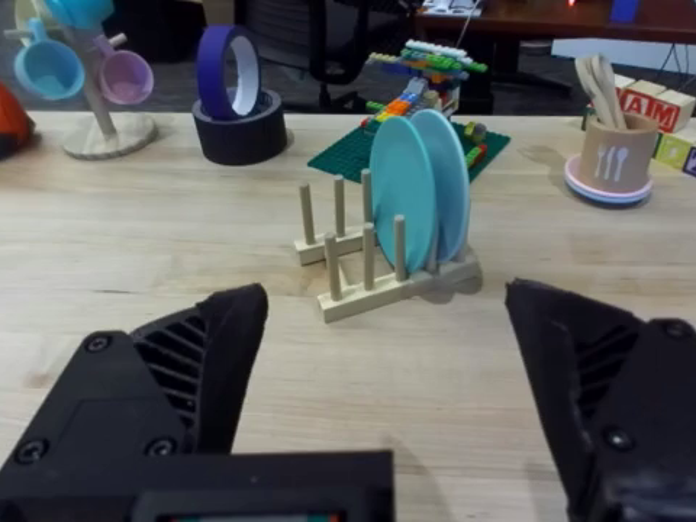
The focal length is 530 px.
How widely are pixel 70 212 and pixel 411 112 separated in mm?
334

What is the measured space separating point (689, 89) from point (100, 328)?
286.6cm

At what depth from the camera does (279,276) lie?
42.8cm

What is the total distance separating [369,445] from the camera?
0.311 meters

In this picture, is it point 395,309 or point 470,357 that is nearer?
point 470,357

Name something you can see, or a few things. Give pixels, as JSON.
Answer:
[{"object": "rack", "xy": [374, 261]}]

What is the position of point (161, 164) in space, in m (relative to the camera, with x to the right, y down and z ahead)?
(-0.196, -0.102, 0.573)

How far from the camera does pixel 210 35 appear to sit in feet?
1.663

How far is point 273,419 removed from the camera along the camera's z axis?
0.329m

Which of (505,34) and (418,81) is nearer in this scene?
(418,81)

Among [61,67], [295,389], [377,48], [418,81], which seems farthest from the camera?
[377,48]

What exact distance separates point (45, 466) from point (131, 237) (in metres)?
0.397

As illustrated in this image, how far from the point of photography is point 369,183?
1.338 ft

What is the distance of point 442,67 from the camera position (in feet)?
1.633

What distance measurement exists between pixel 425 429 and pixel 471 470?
3.5cm

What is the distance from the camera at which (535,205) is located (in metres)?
0.480

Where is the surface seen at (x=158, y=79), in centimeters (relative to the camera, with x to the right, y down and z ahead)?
(-101.2, -97.9, 290.7)

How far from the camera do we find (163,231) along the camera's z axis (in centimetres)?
48.4
